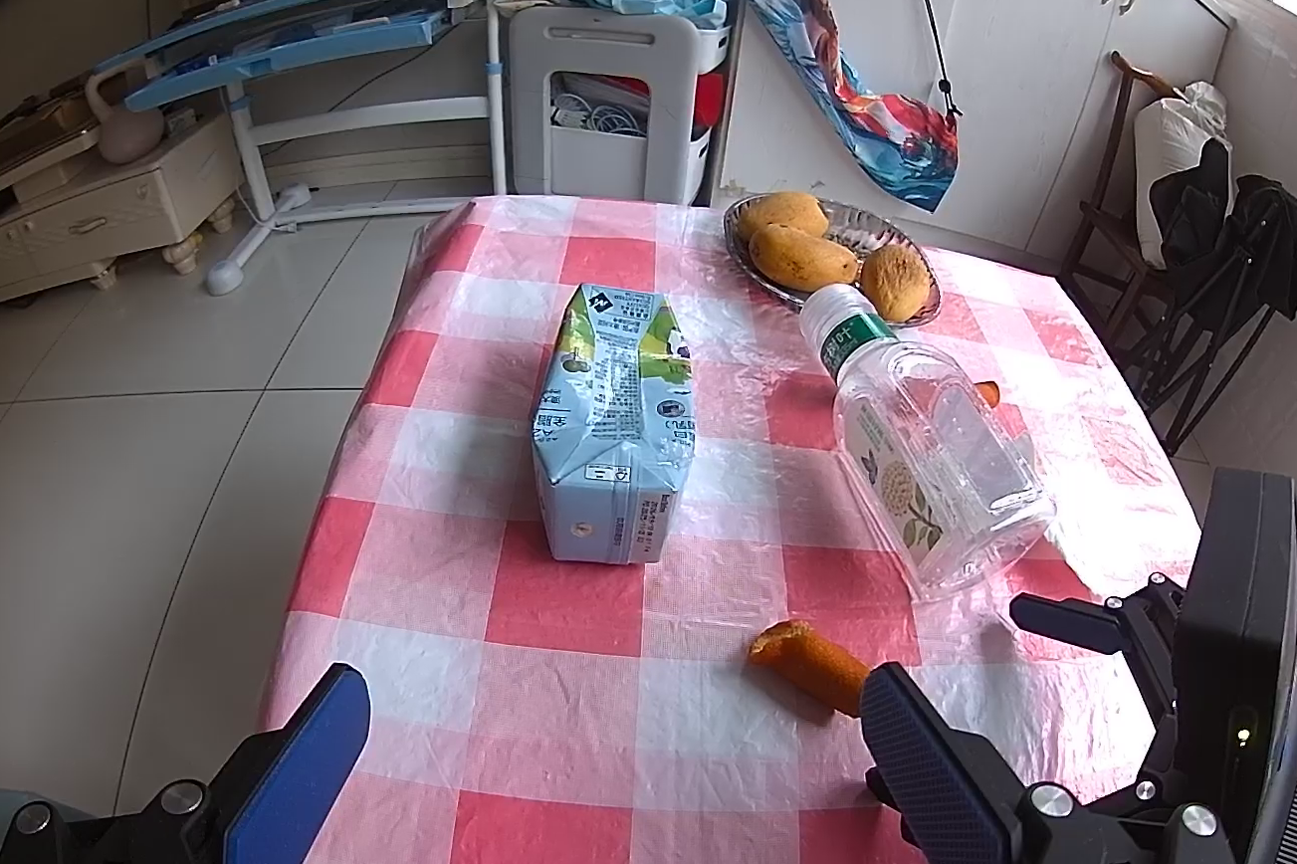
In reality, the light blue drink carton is 2.3 inches wide.
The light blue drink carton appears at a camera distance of 8.8 inches.
